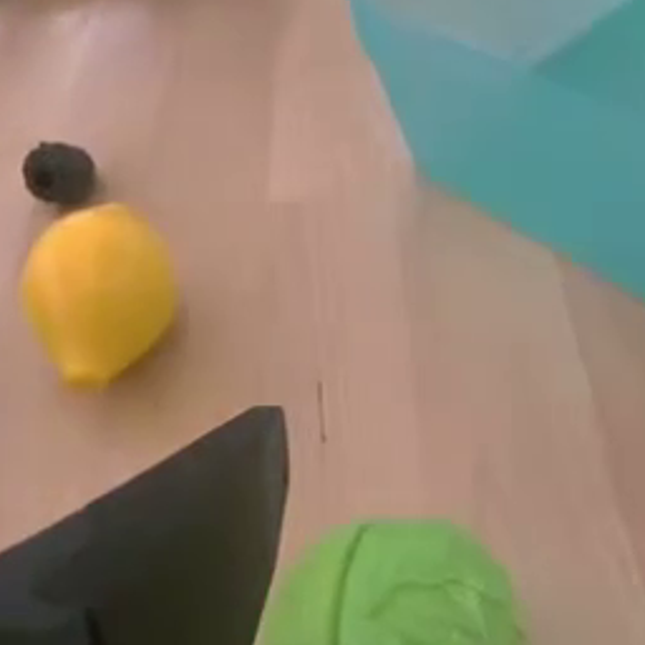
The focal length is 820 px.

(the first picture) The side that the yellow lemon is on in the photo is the left.
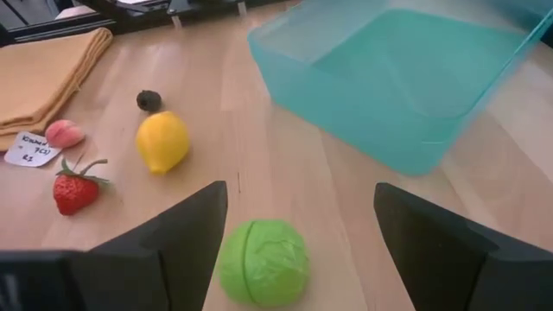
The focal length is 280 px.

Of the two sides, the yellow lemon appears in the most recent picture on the left.
